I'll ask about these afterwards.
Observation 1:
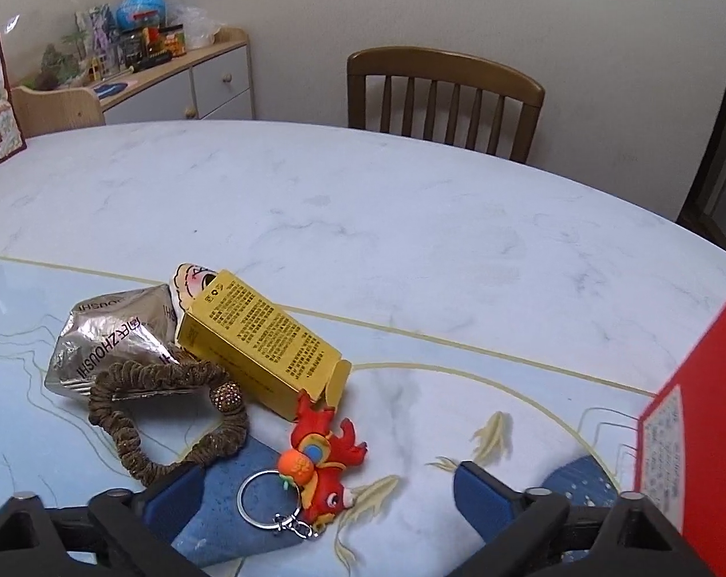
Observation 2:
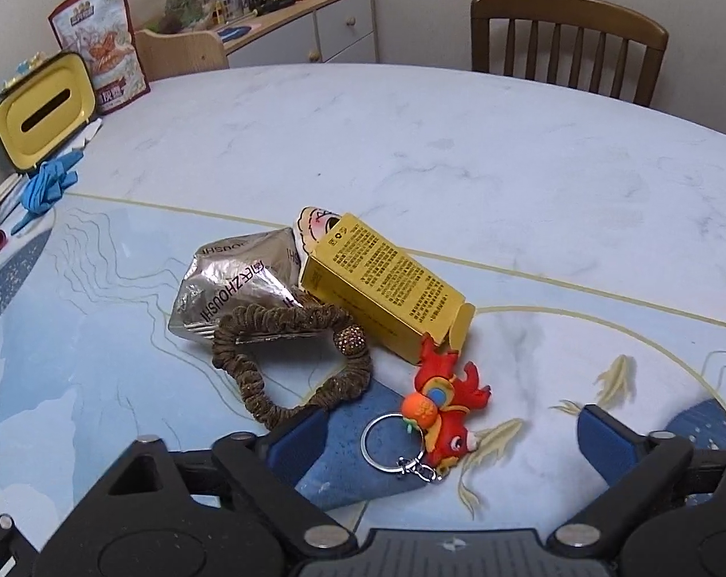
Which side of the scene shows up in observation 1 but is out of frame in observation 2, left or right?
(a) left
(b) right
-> b
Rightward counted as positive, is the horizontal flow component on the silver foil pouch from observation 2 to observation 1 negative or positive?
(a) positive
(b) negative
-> b
